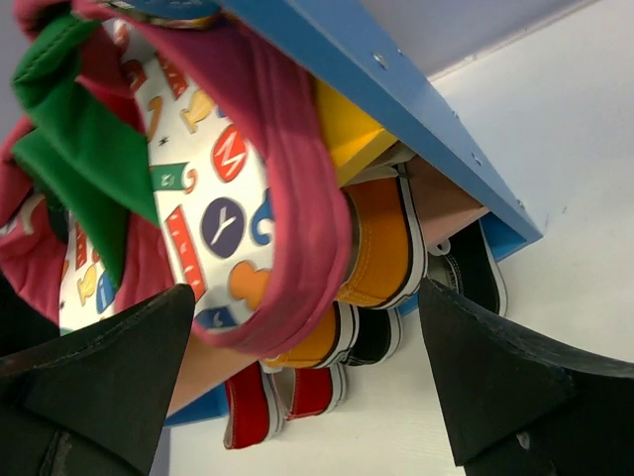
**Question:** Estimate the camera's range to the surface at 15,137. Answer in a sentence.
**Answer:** That's 21 centimetres.

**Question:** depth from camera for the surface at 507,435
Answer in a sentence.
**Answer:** I'd say 8 centimetres.

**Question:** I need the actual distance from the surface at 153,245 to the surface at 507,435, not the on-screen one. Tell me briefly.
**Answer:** roughly 19 centimetres

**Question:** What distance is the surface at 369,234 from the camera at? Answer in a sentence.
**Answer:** That's 24 centimetres.

